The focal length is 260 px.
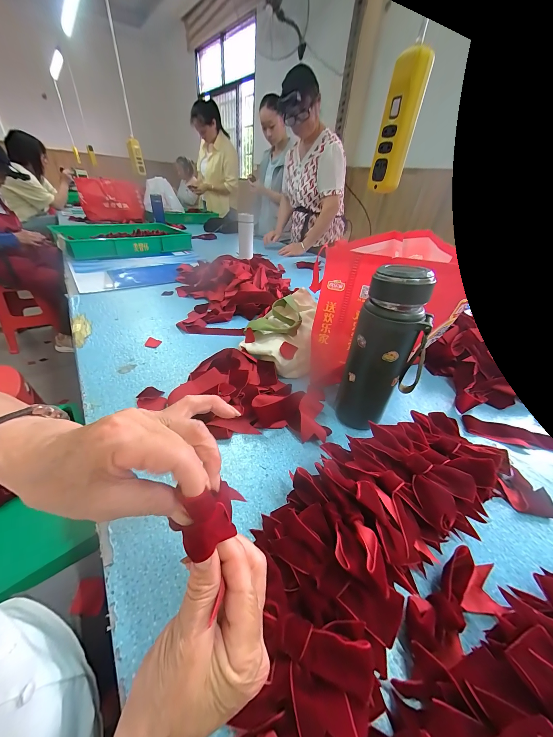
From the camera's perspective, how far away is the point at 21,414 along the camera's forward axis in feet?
0.627

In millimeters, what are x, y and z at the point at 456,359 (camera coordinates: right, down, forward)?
(393, -20, 558)

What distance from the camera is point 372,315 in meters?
0.333

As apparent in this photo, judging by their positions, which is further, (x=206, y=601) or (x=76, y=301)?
(x=76, y=301)

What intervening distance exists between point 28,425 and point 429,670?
36.1 centimetres

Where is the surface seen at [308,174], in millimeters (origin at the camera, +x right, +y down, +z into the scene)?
(156, -959, 1263)

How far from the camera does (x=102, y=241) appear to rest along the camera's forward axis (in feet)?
3.634

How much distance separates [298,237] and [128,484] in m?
1.609

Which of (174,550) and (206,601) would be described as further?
(174,550)

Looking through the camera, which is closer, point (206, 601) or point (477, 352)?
point (206, 601)

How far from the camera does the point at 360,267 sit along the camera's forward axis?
0.414m

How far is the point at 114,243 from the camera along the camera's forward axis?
113.1 centimetres

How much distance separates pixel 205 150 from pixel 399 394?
2.622m

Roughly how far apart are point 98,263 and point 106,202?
1.240 meters

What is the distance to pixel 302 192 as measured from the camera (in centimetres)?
131.8

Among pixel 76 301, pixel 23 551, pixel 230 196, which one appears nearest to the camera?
pixel 23 551

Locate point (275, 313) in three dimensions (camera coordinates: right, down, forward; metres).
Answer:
(-0.001, -0.130, 0.600)

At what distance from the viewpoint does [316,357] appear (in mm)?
484

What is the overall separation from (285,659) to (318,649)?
0.094 feet

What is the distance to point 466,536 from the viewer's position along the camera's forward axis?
307mm

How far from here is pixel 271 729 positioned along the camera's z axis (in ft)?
0.593

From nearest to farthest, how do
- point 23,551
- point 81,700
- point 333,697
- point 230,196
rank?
1. point 333,697
2. point 81,700
3. point 23,551
4. point 230,196

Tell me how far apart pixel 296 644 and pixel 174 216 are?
2.558 meters
